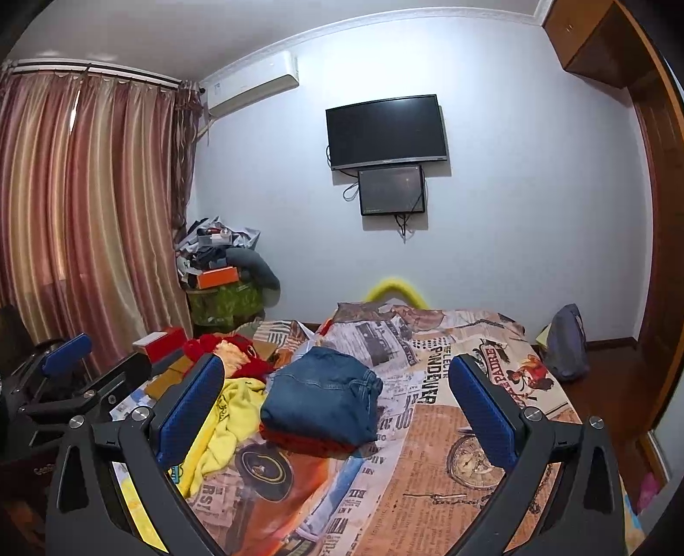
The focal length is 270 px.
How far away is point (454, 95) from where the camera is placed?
1254 mm

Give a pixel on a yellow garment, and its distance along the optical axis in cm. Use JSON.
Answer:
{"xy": [226, 416], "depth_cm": 49.8}

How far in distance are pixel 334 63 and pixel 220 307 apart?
6.114ft

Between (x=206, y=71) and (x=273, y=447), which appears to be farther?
(x=206, y=71)

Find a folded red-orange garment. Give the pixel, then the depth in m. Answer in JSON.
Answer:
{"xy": [308, 444], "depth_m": 0.469}

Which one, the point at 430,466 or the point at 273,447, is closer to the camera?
the point at 430,466

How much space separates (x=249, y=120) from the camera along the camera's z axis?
5.681 feet

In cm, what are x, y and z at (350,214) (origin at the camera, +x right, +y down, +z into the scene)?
(5.6, -40.5, 167.2)

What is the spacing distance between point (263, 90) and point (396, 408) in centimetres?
210.8

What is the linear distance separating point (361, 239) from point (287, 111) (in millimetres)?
1090

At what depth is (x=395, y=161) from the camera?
4.698ft

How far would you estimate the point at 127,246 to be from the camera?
138.4cm

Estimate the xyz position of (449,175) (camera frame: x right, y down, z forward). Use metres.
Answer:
(0.638, -0.607, 1.412)

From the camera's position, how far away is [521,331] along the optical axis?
82.3cm

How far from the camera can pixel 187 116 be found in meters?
1.692

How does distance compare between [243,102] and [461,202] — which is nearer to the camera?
[461,202]

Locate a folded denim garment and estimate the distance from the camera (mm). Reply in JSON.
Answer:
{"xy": [321, 394], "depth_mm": 519}

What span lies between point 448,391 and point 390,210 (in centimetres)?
117.9

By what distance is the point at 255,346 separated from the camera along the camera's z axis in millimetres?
1044

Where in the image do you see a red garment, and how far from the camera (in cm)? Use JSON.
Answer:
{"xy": [239, 349], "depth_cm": 78.6}

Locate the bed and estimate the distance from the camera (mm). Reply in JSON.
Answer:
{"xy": [428, 457], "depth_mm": 373}

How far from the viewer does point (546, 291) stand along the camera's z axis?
1347 mm
